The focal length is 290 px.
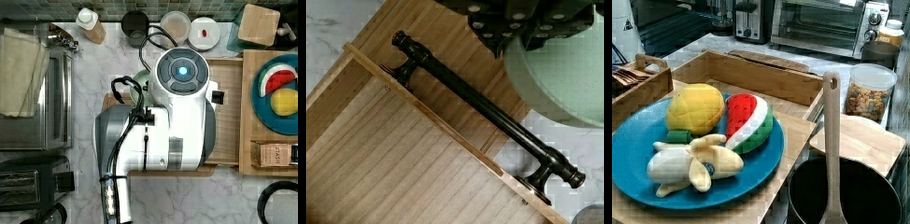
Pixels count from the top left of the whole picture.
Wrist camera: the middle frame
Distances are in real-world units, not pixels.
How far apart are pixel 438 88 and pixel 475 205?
0.604 ft

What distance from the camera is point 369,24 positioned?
47.4 centimetres

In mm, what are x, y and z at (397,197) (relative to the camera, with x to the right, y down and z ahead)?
(-85, 126, 426)

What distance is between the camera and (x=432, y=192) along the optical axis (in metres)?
0.42

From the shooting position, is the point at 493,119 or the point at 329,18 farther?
the point at 329,18

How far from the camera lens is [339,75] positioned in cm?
36.6

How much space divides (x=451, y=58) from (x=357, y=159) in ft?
0.70

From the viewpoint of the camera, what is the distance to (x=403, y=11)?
1.548ft

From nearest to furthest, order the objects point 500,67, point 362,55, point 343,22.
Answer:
point 362,55, point 500,67, point 343,22

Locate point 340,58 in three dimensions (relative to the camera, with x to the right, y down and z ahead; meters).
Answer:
(-0.188, -0.089, 0.473)

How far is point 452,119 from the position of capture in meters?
0.45

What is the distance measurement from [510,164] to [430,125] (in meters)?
0.14

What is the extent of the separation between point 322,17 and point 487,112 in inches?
13.51

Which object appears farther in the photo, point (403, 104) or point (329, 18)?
point (329, 18)

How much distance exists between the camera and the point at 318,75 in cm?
48.7

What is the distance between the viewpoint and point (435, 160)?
43.1 cm

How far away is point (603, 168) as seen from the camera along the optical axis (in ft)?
1.46
